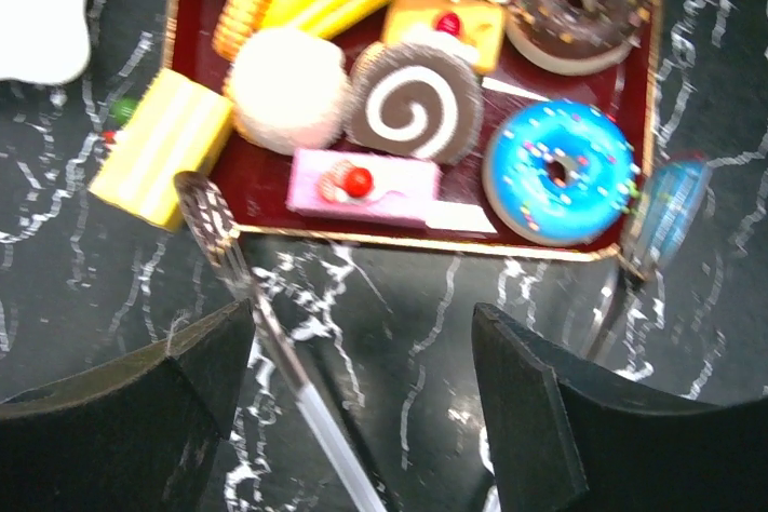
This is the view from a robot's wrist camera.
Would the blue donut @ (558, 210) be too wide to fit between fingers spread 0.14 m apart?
No
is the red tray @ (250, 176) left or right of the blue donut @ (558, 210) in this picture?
Left
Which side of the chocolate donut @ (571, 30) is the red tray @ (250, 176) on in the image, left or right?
Left
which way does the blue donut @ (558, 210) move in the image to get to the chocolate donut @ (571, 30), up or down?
Up
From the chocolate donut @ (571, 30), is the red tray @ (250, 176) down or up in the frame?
Down
